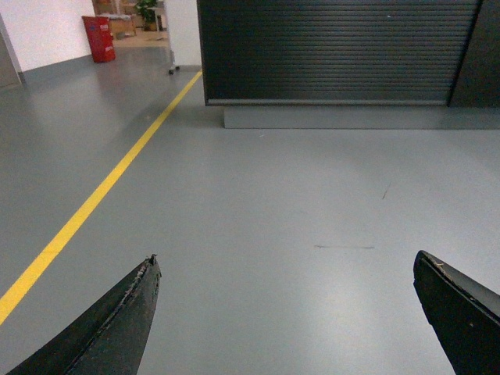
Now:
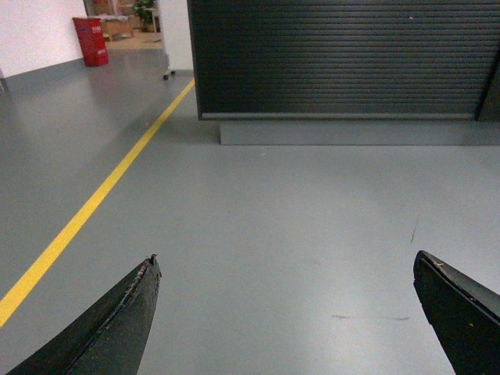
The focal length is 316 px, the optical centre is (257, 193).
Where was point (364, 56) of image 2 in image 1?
[352, 49]
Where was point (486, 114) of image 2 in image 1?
[456, 101]
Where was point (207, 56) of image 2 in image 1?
[215, 49]
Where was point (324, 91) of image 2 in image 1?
[317, 80]
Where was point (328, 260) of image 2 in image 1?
[318, 214]
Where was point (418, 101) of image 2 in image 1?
[400, 89]
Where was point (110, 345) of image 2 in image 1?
on the gripper
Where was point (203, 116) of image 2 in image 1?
[209, 101]
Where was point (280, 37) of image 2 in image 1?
[278, 32]
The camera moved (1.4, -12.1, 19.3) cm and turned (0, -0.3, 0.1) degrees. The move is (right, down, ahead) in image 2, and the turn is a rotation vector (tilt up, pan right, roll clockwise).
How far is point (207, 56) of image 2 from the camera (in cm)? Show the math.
In image 1: (215, 49)
Lens distortion: small
Corrected for the turn = (215, 49) rotated by (0, 0.3, -0.1) degrees = (216, 49)
Disparity in x = 216 - 207 = 9 px, too small to triangulate
Depth ~ 133.5 cm
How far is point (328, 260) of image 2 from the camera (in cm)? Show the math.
In image 1: (318, 214)
Lens distortion: small
Corrected for the turn = (318, 214) rotated by (0, 0.3, -0.1) degrees = (320, 214)
Disparity in y = 214 - 260 = -46 px
Pixels from centre = 214 - 193 = 21 px
Depth = (focal length * move down - pixels from centre * move ahead) / disparity = (316 * (-12.1) - 21 * 19.3) / (-46) = (-3823.6 - 405.3) / (-46) = -4228.9 / (-46) = 91.9 cm
